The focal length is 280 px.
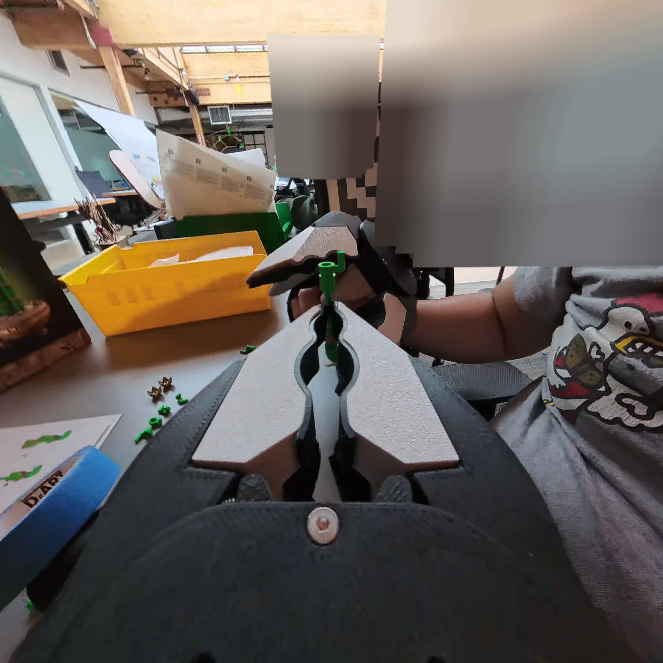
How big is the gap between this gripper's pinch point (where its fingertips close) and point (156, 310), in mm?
399

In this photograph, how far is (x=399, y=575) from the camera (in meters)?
0.04

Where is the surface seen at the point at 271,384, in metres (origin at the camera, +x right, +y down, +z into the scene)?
(-0.018, 0.016, 0.085)

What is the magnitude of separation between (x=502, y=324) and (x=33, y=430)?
533 millimetres

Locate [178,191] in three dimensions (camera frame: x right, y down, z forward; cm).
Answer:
(-38.0, -34.5, 68.8)

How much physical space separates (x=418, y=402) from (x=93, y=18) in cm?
751.9

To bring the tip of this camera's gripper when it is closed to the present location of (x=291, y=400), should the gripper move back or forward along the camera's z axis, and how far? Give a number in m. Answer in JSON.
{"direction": "back", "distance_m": 0.073}

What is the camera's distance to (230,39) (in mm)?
4622

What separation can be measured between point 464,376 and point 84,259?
1.11m

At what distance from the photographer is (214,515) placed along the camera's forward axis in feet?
0.17

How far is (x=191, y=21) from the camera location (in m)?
4.48

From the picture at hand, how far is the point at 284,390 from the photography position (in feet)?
0.27

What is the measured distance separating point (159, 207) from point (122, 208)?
3.77m

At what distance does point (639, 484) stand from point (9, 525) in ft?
1.34

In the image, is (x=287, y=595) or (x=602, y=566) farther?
(x=602, y=566)

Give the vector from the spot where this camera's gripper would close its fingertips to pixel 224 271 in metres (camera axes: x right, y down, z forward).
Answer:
(-0.167, -0.080, 0.284)

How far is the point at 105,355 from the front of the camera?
0.40 meters

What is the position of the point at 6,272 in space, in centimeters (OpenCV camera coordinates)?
(-39.1, -7.0, 33.5)

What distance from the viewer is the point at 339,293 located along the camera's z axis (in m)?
0.22

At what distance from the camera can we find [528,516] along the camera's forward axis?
0.179 ft

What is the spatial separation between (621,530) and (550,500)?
1.45 inches

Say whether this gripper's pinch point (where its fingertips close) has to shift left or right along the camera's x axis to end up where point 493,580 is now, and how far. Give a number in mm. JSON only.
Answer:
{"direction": "right", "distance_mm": 26}

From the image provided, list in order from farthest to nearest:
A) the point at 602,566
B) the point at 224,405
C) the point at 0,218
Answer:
the point at 0,218 → the point at 602,566 → the point at 224,405

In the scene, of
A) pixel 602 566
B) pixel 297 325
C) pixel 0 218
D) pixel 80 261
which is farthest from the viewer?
pixel 80 261

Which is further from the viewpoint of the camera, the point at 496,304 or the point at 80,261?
the point at 80,261

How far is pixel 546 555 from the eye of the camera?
49 millimetres

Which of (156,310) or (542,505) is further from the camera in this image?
(156,310)
